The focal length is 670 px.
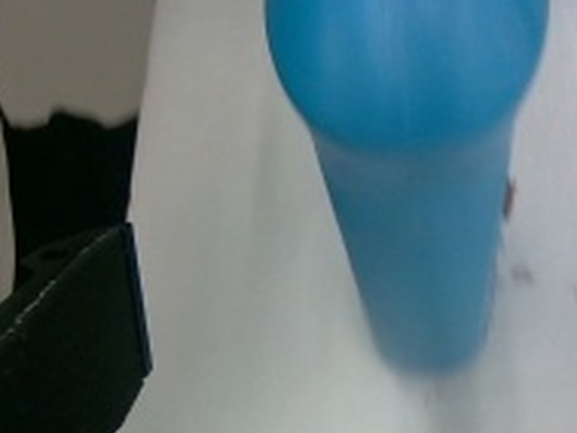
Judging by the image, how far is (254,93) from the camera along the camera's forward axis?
0.315m

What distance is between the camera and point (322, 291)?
0.265 meters

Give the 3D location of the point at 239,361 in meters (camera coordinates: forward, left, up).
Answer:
(0.259, 0.017, -0.055)

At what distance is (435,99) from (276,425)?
171 millimetres

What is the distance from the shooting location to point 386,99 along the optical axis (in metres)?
0.107

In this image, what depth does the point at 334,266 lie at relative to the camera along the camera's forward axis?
26.8 cm

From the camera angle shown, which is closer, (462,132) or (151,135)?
(462,132)

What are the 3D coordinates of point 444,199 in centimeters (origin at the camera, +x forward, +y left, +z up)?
(13.4, -3.2, 0.3)

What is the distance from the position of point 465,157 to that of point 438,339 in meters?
0.104

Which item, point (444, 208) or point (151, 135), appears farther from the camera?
point (151, 135)

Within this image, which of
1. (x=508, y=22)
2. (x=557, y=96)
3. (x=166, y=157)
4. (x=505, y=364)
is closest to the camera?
(x=508, y=22)

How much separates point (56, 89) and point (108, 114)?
114 millimetres

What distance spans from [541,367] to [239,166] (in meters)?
0.152

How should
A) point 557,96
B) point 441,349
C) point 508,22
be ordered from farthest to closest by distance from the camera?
1. point 557,96
2. point 441,349
3. point 508,22

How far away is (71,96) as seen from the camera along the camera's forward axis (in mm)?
1153

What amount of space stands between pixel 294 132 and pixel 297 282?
0.072m

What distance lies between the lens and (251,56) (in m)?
0.326

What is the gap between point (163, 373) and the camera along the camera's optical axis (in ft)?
0.863

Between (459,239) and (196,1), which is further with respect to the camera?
(196,1)

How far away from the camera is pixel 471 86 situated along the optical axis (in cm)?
10.5

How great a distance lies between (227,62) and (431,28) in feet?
0.776

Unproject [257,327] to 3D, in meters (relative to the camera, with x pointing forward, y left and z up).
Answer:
(0.263, 0.011, -0.043)

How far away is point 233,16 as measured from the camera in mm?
340
